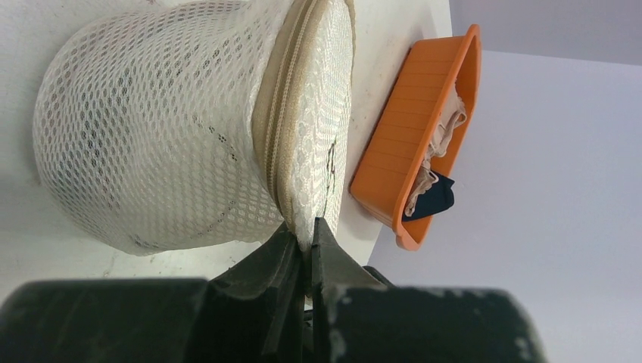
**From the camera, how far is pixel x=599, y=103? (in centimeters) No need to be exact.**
70 centimeters.

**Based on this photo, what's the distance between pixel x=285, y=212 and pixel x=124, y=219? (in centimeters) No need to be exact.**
10 centimeters.

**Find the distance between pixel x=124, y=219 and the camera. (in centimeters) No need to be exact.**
16 centimeters.

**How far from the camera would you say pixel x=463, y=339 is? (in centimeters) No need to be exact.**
3 centimeters.

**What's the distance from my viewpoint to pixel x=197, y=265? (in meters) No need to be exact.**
0.32 meters.

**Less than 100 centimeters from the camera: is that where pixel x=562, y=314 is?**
Yes.

